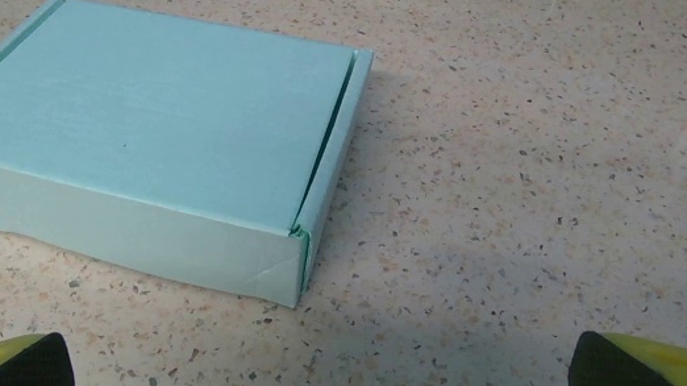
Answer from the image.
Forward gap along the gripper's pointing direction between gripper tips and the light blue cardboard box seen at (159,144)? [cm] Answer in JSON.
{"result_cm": 10}
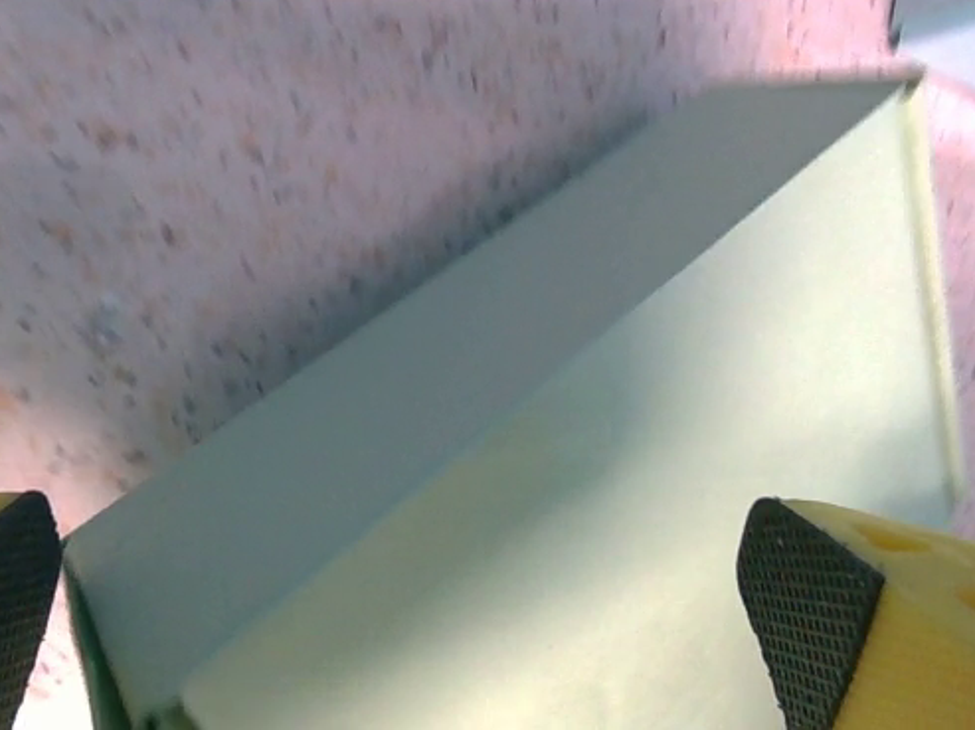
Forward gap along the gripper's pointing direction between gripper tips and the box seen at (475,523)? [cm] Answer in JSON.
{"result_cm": 1}
